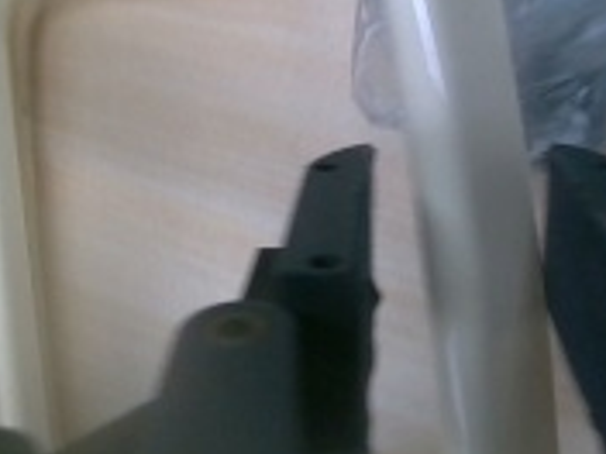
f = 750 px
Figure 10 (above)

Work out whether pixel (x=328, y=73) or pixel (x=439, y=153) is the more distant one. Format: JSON {"value": "pixel (x=328, y=73)"}
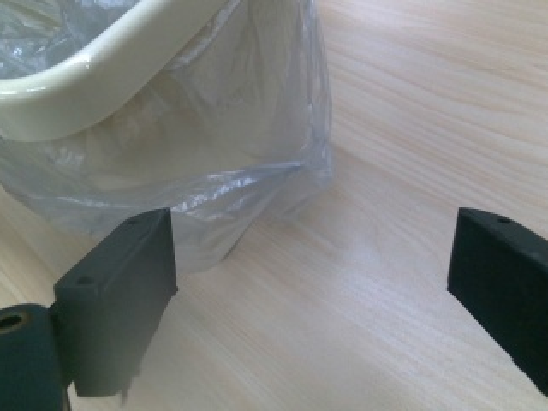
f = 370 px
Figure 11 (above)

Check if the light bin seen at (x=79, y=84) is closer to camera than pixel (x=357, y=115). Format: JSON {"value": true}
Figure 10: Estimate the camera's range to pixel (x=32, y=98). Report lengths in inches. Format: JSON {"value_in": 8.9}
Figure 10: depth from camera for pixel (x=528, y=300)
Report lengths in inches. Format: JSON {"value_in": 3.6}
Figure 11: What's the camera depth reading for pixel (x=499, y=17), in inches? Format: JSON {"value_in": 11.3}
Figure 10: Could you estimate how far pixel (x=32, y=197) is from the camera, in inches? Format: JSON {"value_in": 9.0}
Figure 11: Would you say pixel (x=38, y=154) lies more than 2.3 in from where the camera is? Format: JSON {"value": true}
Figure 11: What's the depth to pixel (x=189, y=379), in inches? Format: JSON {"value_in": 7.7}
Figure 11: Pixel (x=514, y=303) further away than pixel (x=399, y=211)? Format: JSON {"value": false}
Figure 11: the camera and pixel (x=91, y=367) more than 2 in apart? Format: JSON {"value": true}
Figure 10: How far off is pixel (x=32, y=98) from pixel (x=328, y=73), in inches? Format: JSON {"value_in": 3.8}
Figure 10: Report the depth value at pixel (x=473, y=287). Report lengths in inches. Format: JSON {"value_in": 3.5}
